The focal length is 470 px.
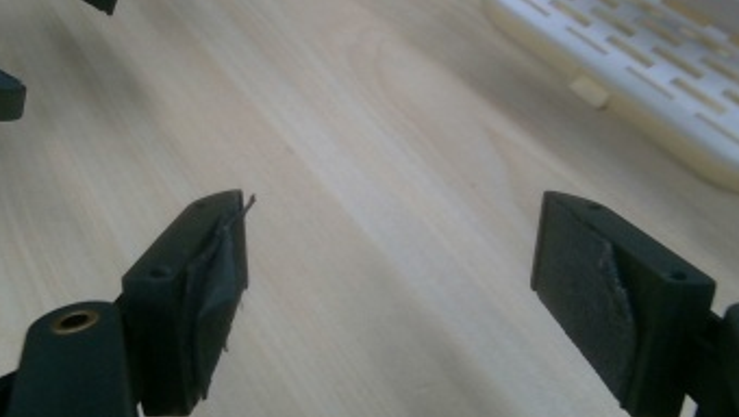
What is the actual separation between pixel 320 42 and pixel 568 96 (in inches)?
4.64

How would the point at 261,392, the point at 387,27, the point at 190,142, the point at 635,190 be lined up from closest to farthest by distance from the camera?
1. the point at 261,392
2. the point at 635,190
3. the point at 190,142
4. the point at 387,27

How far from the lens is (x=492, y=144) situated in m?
0.197

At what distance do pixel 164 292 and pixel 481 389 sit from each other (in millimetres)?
121

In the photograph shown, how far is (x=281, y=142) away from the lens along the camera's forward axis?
8.07 inches

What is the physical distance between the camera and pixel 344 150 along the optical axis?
0.658 ft

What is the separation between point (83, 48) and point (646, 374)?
27.8 centimetres

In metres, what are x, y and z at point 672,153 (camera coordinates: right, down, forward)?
(0.118, -0.022, 0.188)

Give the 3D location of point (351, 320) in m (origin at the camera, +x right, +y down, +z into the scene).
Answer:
(-0.007, 0.039, 0.168)

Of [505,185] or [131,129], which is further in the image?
[131,129]

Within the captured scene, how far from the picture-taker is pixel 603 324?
0.274 feet

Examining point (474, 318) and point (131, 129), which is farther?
point (131, 129)

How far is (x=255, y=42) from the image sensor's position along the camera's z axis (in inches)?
9.19

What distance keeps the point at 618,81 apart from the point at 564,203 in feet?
0.407

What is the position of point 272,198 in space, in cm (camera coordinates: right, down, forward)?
(-4.0, -0.4, 19.3)

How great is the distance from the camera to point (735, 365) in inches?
2.49

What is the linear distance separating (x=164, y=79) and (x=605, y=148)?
203mm

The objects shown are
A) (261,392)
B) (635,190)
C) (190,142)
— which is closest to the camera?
(261,392)

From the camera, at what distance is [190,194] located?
196mm

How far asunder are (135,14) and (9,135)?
0.299 ft

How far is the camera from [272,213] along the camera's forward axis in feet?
0.621

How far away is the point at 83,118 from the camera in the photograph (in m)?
0.218
